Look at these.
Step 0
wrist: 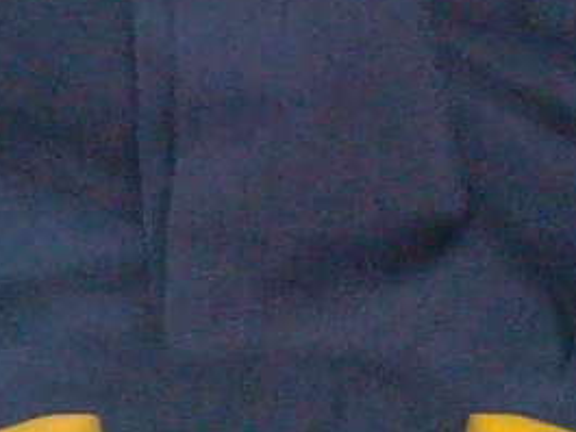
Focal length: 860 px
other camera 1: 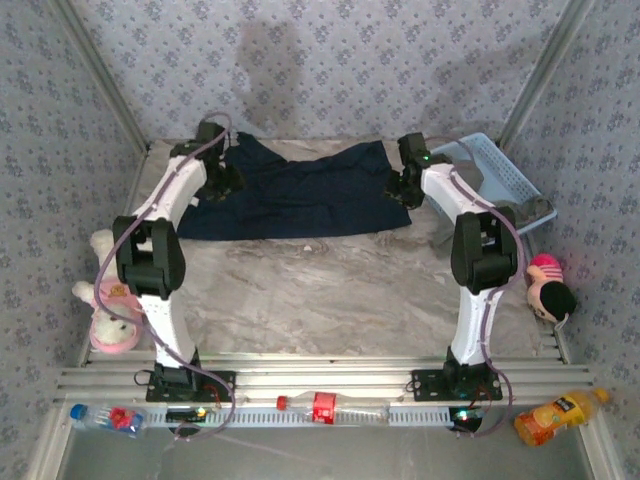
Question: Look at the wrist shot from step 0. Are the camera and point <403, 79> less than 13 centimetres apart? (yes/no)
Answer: No

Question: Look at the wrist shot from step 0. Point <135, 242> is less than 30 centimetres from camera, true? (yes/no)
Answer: Yes

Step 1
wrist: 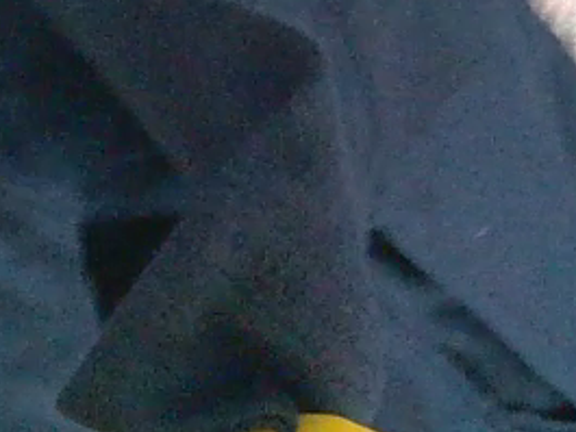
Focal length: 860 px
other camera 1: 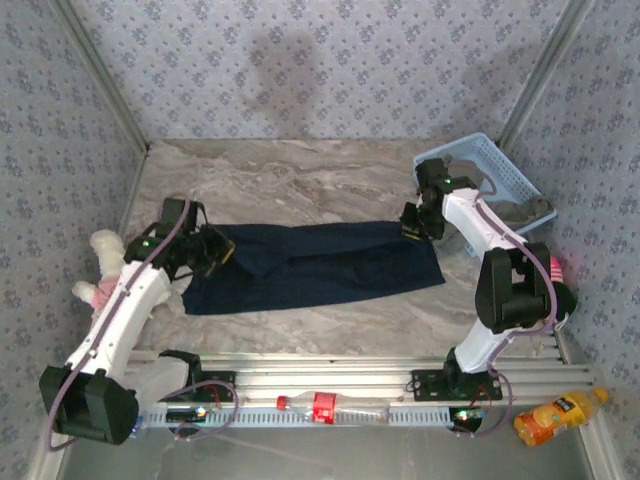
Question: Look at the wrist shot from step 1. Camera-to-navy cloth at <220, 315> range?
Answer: 10.2 centimetres

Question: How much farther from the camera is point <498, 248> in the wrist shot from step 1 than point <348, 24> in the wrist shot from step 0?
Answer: 11.6 centimetres

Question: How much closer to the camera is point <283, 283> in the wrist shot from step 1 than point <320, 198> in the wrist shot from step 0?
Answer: 10.9 centimetres

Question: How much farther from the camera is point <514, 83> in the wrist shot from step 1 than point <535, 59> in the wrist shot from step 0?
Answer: 8.8 centimetres

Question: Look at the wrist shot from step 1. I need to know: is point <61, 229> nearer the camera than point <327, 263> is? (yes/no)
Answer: No

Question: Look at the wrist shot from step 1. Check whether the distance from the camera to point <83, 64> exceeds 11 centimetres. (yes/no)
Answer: Yes

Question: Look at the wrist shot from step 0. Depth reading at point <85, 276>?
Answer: 20.5 centimetres

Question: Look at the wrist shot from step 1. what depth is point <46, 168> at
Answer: 23.3 centimetres

